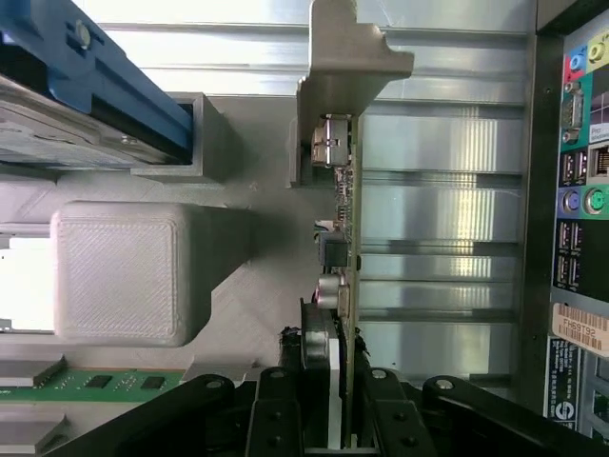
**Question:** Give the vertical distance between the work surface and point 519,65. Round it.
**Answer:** 0 inches

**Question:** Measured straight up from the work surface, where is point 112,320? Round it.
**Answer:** 6 inches

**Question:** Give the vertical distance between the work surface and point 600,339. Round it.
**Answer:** 2 inches

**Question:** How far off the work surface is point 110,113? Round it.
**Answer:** 4 inches

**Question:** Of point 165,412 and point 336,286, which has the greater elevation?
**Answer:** point 165,412

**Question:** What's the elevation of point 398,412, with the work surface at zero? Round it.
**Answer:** 5 inches

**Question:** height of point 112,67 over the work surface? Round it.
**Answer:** 4 inches

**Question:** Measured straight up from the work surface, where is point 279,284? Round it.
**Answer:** 0 inches

